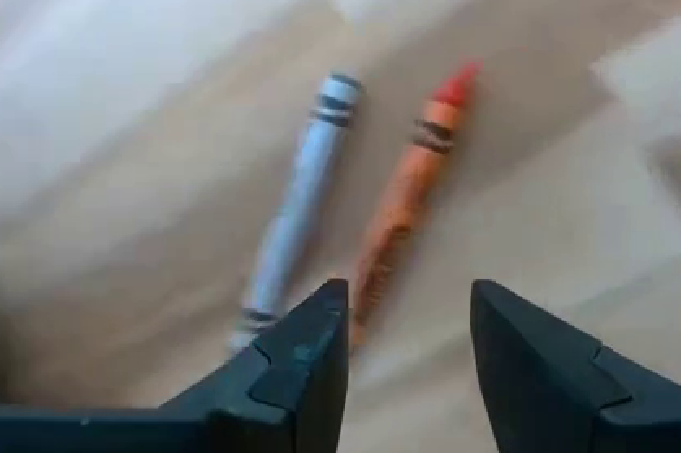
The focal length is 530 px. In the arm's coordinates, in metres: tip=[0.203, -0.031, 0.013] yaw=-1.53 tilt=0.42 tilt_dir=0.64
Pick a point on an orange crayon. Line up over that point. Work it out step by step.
Orange crayon: at (405, 197)
Going straight down, the gripper lands at: (434, 288)
Gap right in the picture: about -0.008 m
Gap up in the picture: about 0.023 m
Picture right, in the arm's axes = (cos(yaw), sin(yaw)) = (cos(-1.53), sin(-1.53)) = (0.041, -0.999)
Picture up, in the arm's axes = (-sin(yaw), cos(yaw)) = (0.999, 0.041)
Move = gap right * picture right + gap up * picture up = -0.008 * (0.041, -0.999) + 0.023 * (0.999, 0.041) = (0.023, 0.009) m
Goal = tip + move = (0.203, -0.031) + (0.023, 0.009) = (0.226, -0.022) m
Length of the move = sqrt(0.023^2 + 0.009^2) = 0.025 m
Already lined up (within 0.02 m)? 0.025 >= 0.02, so no
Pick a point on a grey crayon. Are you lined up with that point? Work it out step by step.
Grey crayon: at (298, 197)
Going straight down, the gripper lands at: (434, 288)
Gap right in the picture: about -0.037 m
Gap up in the picture: about 0.025 m
Picture right, in the arm's axes = (cos(yaw), sin(yaw)) = (cos(-1.53), sin(-1.53)) = (0.041, -0.999)
Picture up, in the arm's axes = (-sin(yaw), cos(yaw)) = (0.999, 0.041)
Move = gap right * picture right + gap up * picture up = -0.037 * (0.041, -0.999) + 0.025 * (0.999, 0.041) = (0.023, 0.038) m
Goal = tip + move = (0.203, -0.031) + (0.023, 0.038) = (0.226, 0.007) m
Length of the move = sqrt(0.023^2 + 0.038^2) = 0.044 m
Lined up (within 0.02 m)? 0.044 >= 0.02, so no
